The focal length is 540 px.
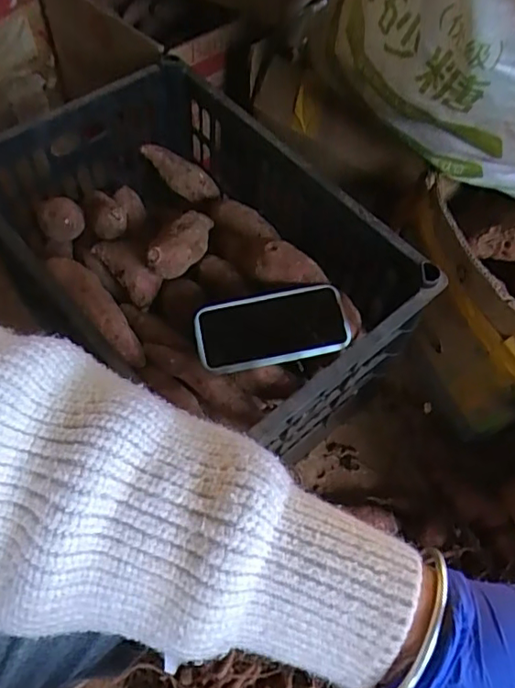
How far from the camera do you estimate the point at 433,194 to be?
2.352 feet

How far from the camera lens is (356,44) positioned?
26.23 inches

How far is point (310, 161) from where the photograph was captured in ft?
2.584

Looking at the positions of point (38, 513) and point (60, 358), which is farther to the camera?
point (60, 358)

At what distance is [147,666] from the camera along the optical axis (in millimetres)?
604

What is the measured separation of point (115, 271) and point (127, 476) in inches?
20.22

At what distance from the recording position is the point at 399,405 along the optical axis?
32.67 inches

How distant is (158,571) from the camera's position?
0.212 metres

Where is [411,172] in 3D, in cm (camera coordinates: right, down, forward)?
(21.2, -23.6, 74.4)

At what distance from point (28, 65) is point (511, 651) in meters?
1.049

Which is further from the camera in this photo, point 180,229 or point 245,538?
point 180,229

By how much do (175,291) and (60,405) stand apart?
1.482 ft

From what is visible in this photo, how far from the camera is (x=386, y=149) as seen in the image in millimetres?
739

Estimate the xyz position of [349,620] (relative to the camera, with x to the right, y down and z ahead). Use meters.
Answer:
(0.035, 0.105, 0.206)

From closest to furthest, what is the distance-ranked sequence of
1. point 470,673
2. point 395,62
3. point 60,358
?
point 470,673 → point 60,358 → point 395,62

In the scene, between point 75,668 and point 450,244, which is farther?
point 450,244

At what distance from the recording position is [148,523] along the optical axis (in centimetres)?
21.4

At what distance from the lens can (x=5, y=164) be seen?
0.710 metres

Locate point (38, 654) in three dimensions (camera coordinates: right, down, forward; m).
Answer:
(-0.120, 0.169, 0.295)

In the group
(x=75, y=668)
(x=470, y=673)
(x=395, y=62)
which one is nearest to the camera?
(x=470, y=673)

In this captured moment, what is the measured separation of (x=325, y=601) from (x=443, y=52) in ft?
1.768

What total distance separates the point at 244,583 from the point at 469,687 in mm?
89

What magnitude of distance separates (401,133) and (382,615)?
2.094 ft
